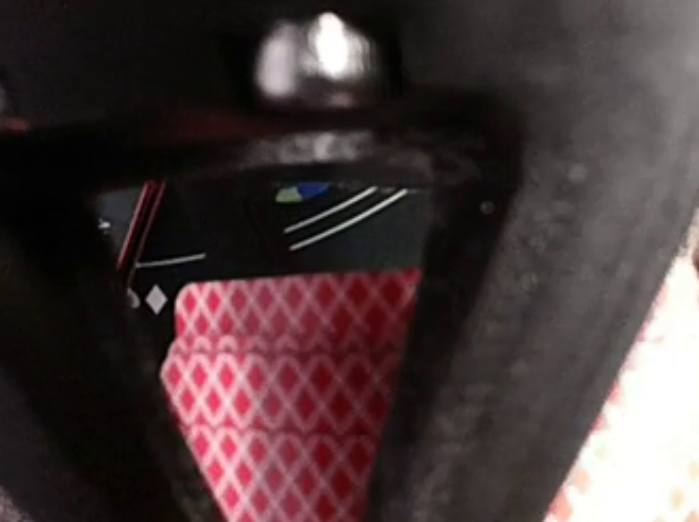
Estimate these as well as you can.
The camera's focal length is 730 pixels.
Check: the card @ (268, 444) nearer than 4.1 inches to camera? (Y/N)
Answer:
Y
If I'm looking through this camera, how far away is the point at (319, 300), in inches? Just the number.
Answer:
3.0
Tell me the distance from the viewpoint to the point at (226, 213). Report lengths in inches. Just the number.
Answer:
4.5
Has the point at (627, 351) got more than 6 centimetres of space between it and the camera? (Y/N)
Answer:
N
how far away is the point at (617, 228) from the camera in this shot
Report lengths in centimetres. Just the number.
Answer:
3.6
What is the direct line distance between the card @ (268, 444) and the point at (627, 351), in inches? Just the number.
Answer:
1.8
